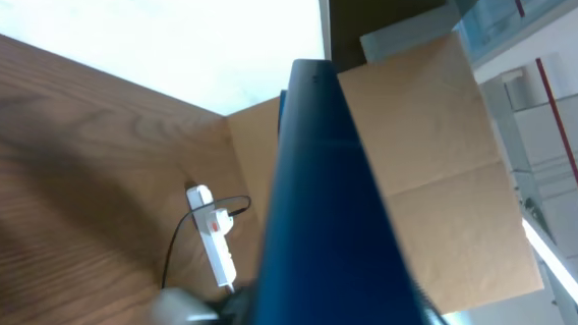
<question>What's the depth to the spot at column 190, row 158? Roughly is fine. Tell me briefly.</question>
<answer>The spot at column 190, row 158 sits 75 centimeters from the camera.</answer>
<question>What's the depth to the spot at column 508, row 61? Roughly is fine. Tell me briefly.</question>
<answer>The spot at column 508, row 61 sits 264 centimeters from the camera.</answer>
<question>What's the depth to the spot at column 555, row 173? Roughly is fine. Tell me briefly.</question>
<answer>The spot at column 555, row 173 sits 269 centimeters from the camera.</answer>
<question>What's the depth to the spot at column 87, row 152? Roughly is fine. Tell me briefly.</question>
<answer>The spot at column 87, row 152 sits 44 centimeters from the camera.</answer>
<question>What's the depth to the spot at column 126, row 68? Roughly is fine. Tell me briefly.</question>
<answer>The spot at column 126, row 68 sits 55 centimeters from the camera.</answer>
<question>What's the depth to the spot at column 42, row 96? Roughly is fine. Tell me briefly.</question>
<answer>The spot at column 42, row 96 sits 40 centimeters from the camera.</answer>
